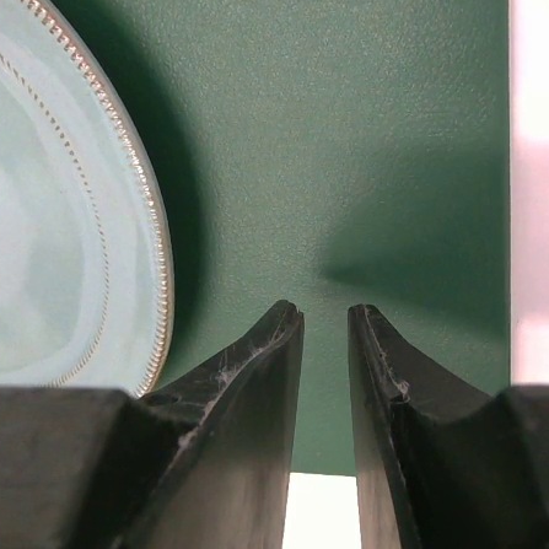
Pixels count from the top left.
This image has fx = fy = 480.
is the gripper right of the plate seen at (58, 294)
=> yes
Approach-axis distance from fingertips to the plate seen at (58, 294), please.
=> 2.7 cm in the pointing direction.
